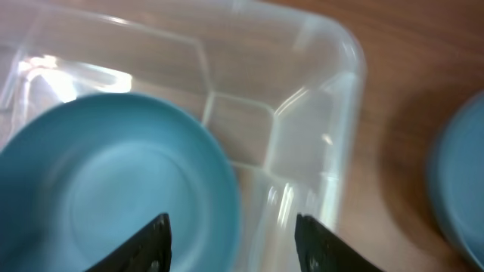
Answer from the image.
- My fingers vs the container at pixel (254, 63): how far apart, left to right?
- right 0.015 meters
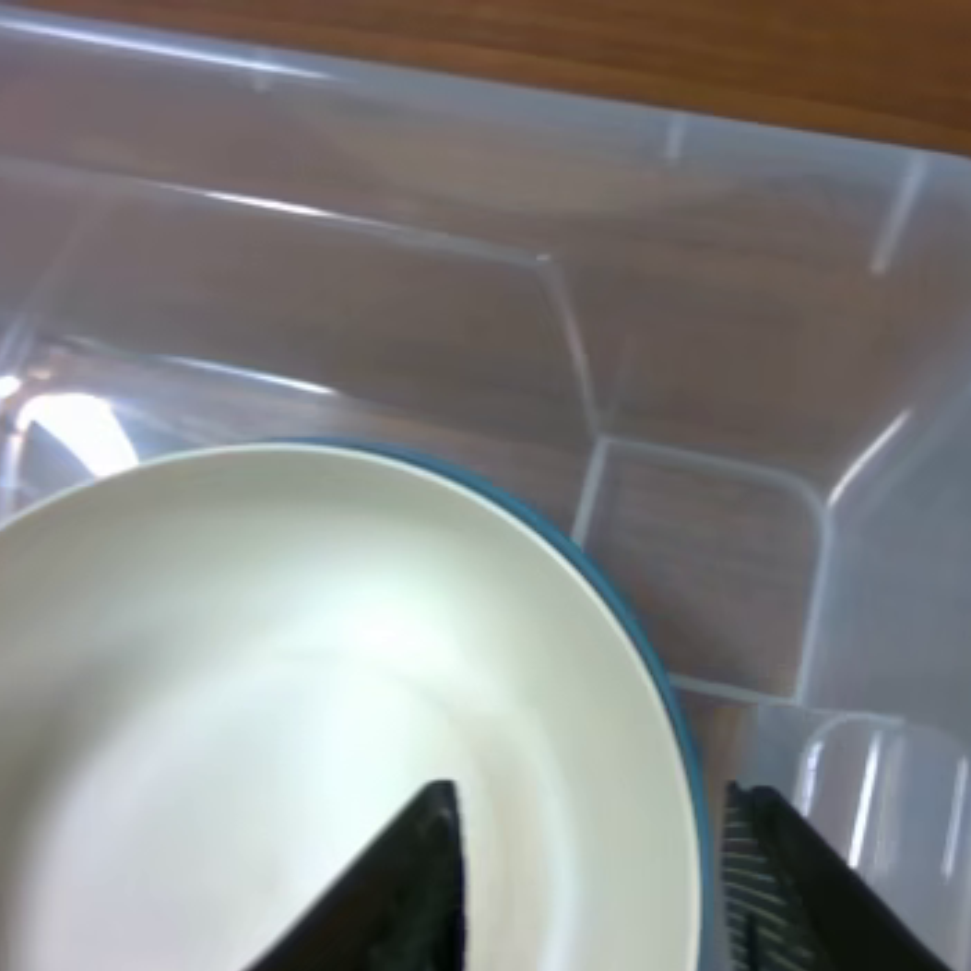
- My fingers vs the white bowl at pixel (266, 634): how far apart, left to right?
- left 0.095 meters
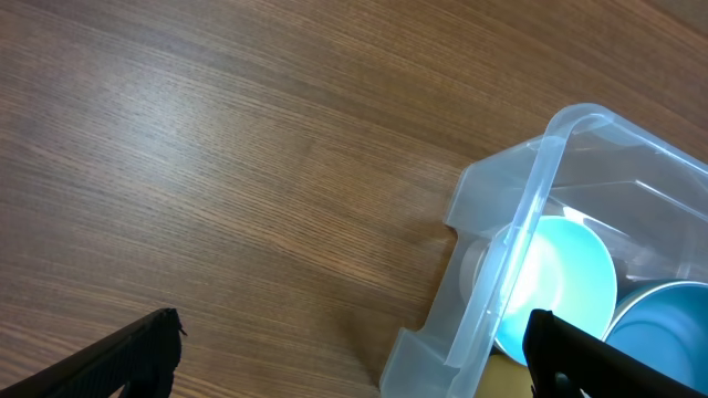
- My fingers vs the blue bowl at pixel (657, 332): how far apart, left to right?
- right 0.295 meters
